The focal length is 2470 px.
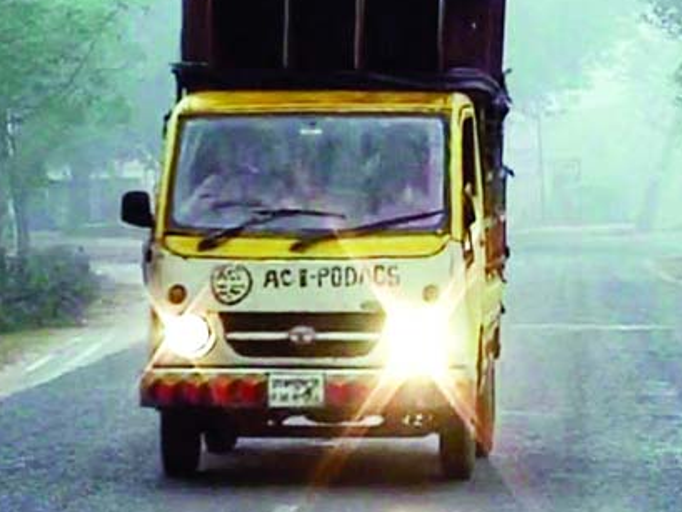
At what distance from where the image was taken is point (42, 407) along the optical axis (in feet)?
70.6

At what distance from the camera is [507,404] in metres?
21.8

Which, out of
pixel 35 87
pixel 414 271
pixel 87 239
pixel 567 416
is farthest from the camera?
pixel 87 239

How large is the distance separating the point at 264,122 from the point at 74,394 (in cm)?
782

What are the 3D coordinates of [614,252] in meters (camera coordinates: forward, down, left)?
(71.78, -0.10, -7.94)

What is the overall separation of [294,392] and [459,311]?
114cm

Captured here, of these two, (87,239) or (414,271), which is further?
(87,239)

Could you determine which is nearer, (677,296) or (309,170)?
(309,170)

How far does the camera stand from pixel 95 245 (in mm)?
70243

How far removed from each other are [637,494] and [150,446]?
14.2 ft

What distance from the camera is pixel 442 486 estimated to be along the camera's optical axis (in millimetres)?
15756

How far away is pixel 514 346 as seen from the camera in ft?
96.7

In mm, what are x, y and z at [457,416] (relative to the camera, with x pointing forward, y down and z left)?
(15341, 994, -725)

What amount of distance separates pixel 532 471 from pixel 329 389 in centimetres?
217

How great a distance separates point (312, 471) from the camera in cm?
1659

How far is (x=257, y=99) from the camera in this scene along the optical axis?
625 inches

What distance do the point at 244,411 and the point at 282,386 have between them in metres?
0.29

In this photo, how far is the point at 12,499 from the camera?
48.8 feet

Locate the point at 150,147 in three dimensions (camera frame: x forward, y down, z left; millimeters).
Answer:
(78853, -3456, 6062)

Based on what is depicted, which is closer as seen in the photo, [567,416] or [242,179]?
[242,179]

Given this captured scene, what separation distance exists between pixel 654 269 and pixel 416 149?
43358 mm

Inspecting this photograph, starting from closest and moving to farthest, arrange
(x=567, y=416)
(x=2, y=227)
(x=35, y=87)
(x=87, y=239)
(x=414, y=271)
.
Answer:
(x=414, y=271) → (x=567, y=416) → (x=35, y=87) → (x=2, y=227) → (x=87, y=239)

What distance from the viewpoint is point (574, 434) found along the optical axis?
19144mm
